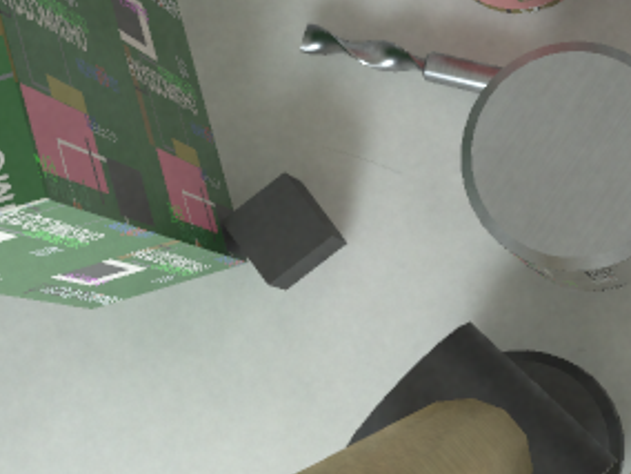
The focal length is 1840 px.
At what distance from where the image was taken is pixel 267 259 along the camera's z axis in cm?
68.2

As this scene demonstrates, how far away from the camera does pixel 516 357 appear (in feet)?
2.15

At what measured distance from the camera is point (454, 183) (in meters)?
0.70

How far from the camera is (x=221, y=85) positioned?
72.3 cm

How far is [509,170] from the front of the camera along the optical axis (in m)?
0.58

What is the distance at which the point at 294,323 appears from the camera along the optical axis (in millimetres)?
708

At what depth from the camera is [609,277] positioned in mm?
621
